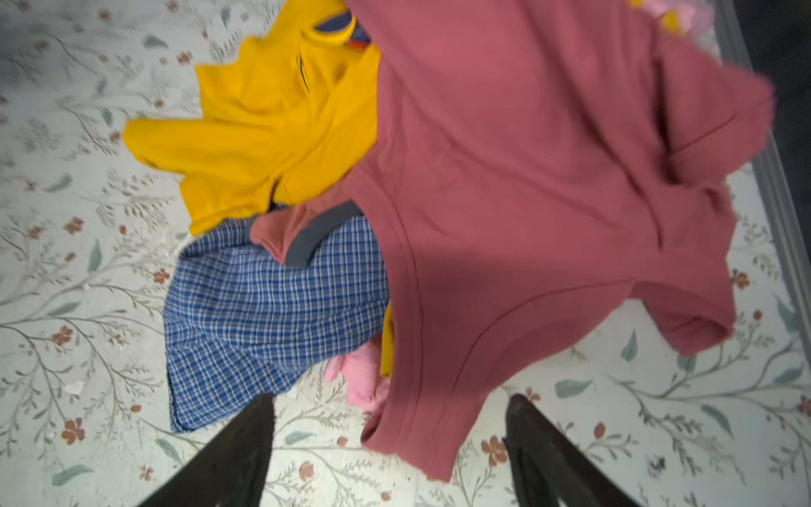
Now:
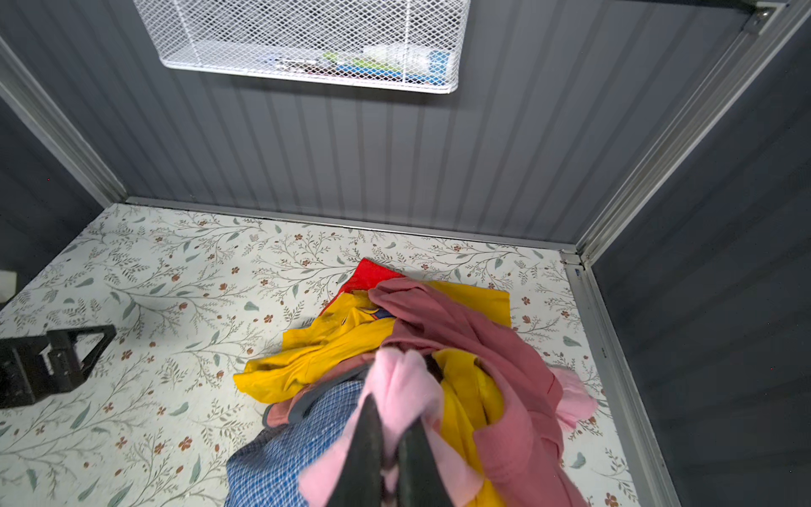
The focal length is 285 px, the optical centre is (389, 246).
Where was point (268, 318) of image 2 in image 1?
[183, 57]
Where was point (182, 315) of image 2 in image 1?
[43, 58]
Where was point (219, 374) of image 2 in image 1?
[114, 136]
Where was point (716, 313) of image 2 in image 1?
out of view
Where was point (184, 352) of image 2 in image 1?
[55, 110]
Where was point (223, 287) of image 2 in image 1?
[104, 15]
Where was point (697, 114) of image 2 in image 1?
out of view
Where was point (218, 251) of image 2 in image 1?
out of view
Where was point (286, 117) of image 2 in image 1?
out of view
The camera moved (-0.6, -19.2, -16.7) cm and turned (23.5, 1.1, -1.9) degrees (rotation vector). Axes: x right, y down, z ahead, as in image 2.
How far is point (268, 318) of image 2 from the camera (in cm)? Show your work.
In image 1: (183, 57)
Lens distortion: small, but non-square pixels can throw off triangulation
Depth by eye: about 53.9 cm
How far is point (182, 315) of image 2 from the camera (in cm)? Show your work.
In image 1: (43, 58)
Lens distortion: small, but non-square pixels can throw off triangulation
Depth by eye: about 53.9 cm
